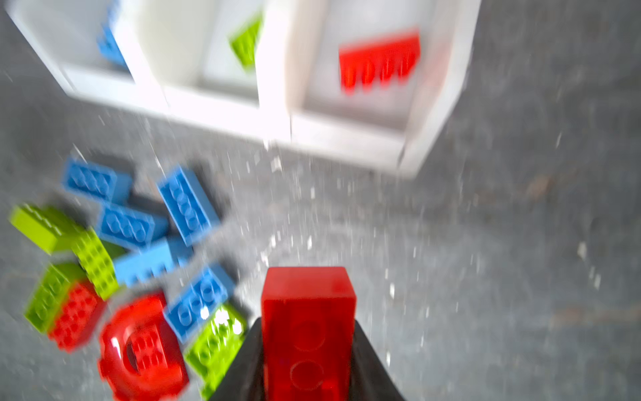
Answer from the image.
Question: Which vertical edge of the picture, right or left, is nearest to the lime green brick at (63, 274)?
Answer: left

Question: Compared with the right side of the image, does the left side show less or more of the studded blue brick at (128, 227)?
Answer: more

